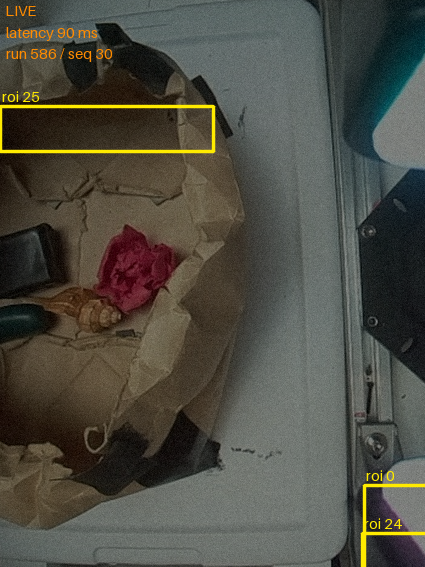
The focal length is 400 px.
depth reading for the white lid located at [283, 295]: 28.6 cm
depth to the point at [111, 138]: 30.7 cm
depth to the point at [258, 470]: 27.8 cm
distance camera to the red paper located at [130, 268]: 27.7 cm
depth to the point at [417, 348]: 25.1 cm
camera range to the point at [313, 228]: 28.8 cm
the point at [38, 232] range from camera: 28.9 cm
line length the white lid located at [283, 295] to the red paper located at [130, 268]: 10.7 cm
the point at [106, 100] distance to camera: 28.7 cm
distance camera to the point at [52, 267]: 29.0 cm
